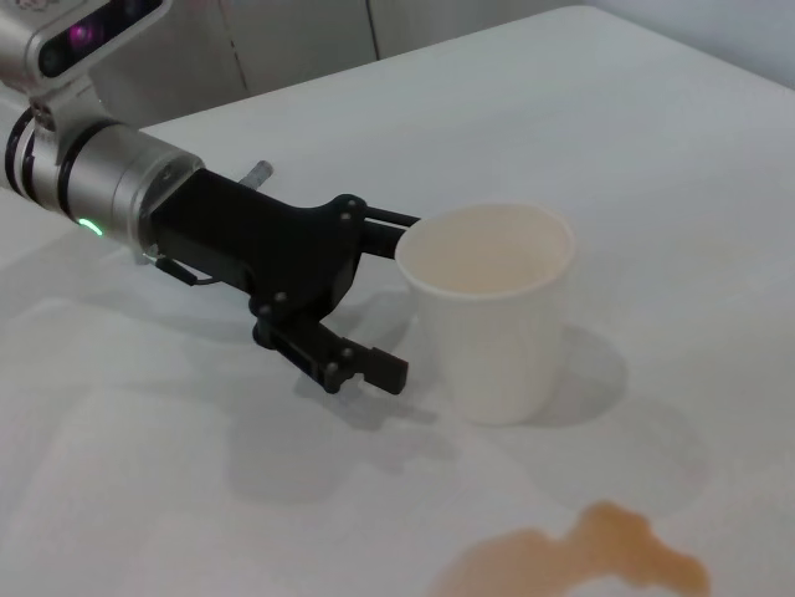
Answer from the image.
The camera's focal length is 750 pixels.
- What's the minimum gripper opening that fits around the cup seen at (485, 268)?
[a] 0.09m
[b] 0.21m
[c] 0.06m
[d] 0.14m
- c
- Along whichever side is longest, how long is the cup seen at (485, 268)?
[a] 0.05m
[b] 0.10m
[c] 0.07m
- b
